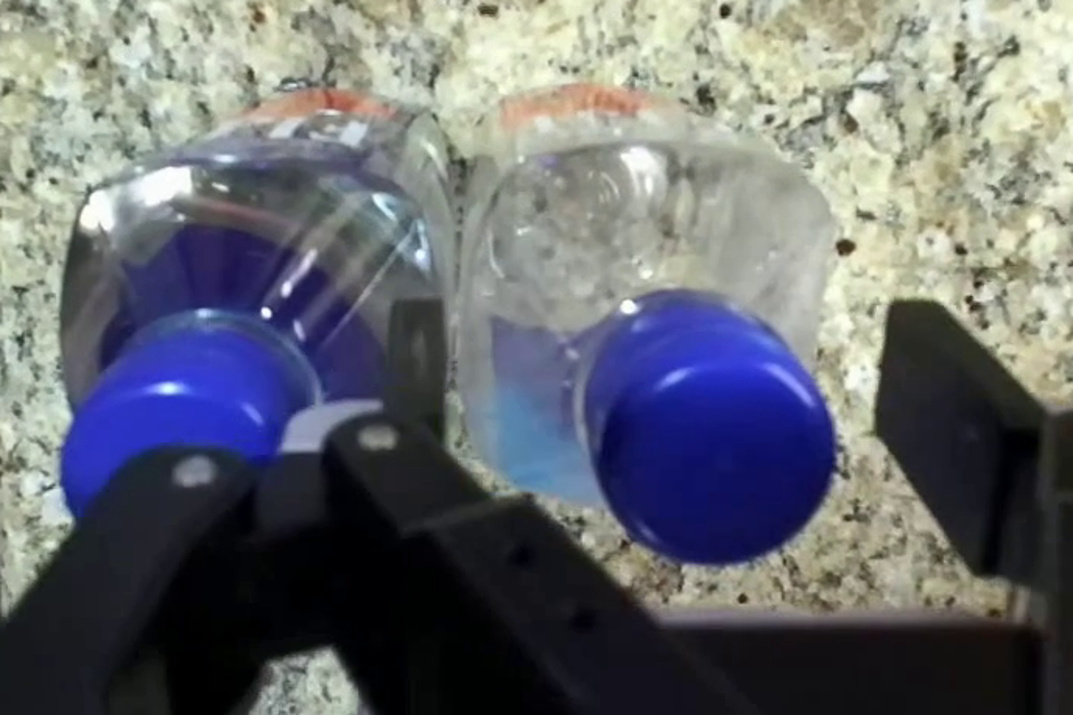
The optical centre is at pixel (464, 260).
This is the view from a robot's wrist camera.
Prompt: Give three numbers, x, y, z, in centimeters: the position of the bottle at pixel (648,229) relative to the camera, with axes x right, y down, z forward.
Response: (2.8, -0.4, 17.2)

